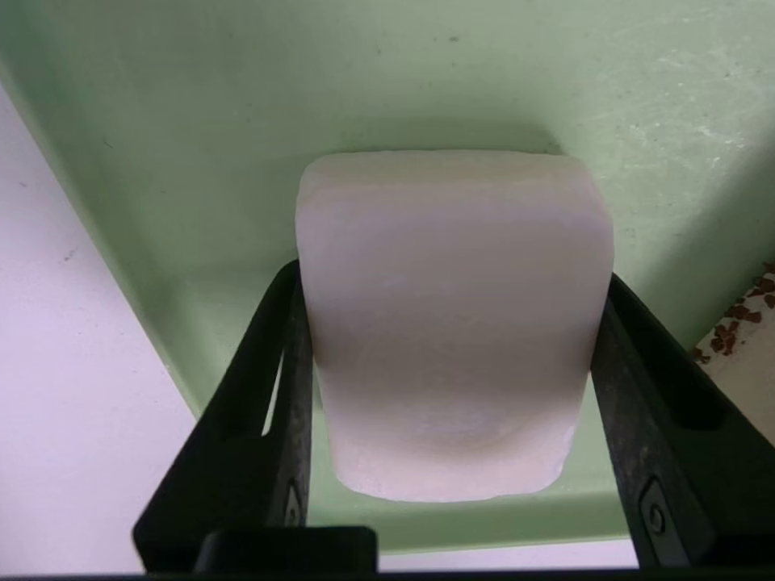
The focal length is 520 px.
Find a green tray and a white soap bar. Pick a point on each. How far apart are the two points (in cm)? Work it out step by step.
Green tray: at (720, 102), depth ≈ 10.3 cm
White soap bar: at (455, 239), depth ≈ 10.1 cm
Offset across the image ≈ 6.0 cm
Depth offset = 10.3 − 10.1 = 0.2 cm
Total distance = √(offset across the image² + depth offset²) = √(6.0² + 0.2²) = 6.0 cm
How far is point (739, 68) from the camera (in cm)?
10.0
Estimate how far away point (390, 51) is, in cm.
10.1
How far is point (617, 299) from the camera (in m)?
0.111
